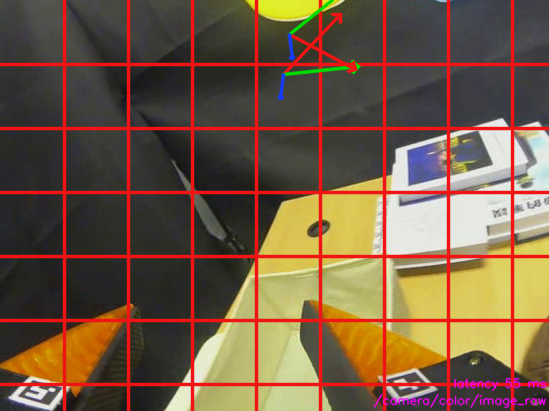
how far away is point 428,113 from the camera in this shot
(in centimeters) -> 70.5
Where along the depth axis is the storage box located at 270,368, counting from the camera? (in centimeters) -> 44.1
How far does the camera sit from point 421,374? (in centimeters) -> 7.8
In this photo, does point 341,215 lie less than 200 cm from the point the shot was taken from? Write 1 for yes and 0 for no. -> 1
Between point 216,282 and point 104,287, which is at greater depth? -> point 216,282
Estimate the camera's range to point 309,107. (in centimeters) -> 79.1
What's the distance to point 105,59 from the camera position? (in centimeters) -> 83.4
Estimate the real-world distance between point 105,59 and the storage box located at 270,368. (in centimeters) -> 102.8
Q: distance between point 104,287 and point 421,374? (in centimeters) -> 84.3
